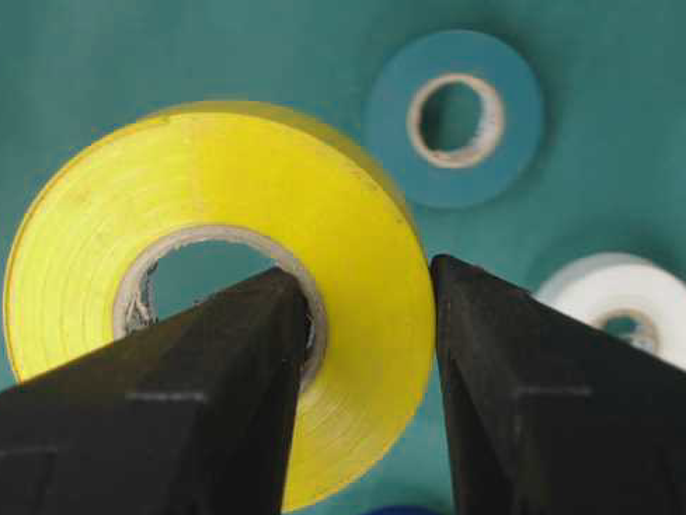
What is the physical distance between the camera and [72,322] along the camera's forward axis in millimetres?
145

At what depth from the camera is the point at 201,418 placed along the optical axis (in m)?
0.091

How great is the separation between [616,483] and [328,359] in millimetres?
76

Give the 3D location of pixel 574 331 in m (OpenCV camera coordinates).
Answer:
(0.028, 0.009, 0.109)

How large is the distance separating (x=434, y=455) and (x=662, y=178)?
16.0cm

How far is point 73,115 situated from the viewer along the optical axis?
35.4cm

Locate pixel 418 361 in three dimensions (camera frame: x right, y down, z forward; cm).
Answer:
(1.2, 1.7, 14.9)

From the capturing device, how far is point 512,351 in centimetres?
10.2

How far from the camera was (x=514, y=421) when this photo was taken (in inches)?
3.69

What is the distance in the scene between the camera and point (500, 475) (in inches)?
4.80

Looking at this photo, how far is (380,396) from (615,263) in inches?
9.90

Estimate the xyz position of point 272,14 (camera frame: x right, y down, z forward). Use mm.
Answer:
(-27, -93, 349)

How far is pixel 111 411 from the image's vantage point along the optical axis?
0.087 meters

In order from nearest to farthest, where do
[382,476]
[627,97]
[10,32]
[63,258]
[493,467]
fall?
[493,467] → [63,258] → [10,32] → [627,97] → [382,476]

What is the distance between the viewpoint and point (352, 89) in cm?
36.1

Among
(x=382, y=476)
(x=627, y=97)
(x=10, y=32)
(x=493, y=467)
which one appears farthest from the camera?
(x=382, y=476)

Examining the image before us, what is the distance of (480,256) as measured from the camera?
38.9 centimetres

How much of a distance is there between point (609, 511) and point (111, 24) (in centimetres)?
30.9

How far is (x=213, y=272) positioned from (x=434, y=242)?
0.305 ft

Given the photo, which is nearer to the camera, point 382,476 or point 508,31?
point 508,31

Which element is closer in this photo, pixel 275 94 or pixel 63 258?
pixel 63 258

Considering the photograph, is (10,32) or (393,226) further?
(10,32)

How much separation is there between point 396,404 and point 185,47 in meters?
0.234
